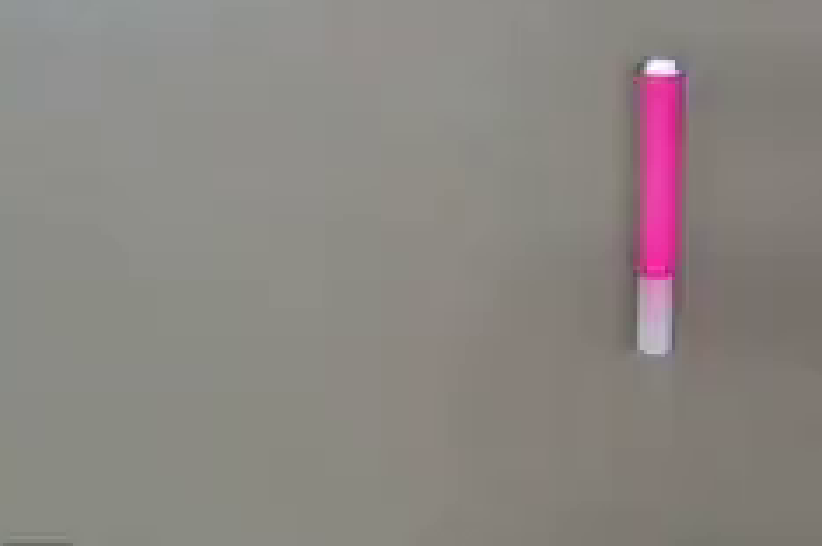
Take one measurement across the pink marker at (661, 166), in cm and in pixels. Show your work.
True size ≈ 13.3 cm
Edges: (661, 61), (661, 355)
Size in the image = 355 − 61 = 294 px
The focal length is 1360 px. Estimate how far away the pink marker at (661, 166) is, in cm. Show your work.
Depth = focal length × true size ÷ size in the image = 1360 × 13.3 ÷ 294 = 61.5 cm
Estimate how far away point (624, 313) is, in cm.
61.8
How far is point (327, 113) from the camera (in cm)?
60.4
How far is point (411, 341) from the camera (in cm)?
61.9
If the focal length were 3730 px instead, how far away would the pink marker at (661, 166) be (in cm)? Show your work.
Depth = focal length × true size ÷ size in the image = 3730 × 13.3 ÷ 294 = 168.7 cm
